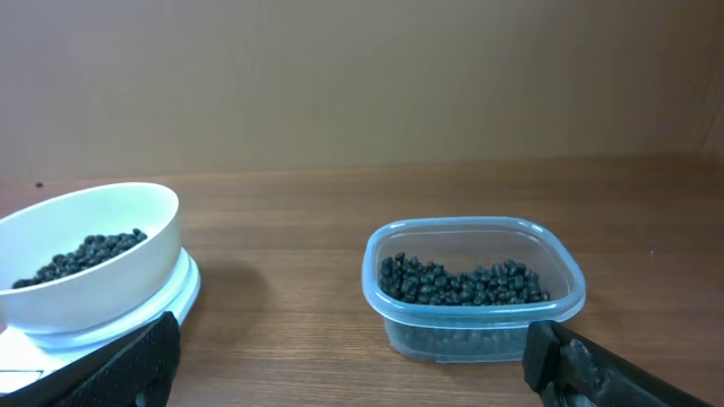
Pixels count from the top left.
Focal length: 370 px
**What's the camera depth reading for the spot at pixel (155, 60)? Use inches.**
22.0 inches.

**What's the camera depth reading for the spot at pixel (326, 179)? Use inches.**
23.4 inches.

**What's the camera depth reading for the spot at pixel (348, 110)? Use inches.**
23.0 inches.

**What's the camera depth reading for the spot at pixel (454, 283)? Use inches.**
13.1 inches.

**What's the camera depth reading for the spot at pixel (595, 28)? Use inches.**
20.0 inches.

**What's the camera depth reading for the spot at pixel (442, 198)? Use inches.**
20.5 inches.

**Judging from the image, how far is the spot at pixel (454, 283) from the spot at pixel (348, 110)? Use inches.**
13.8 inches.

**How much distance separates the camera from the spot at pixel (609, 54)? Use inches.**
20.7 inches.

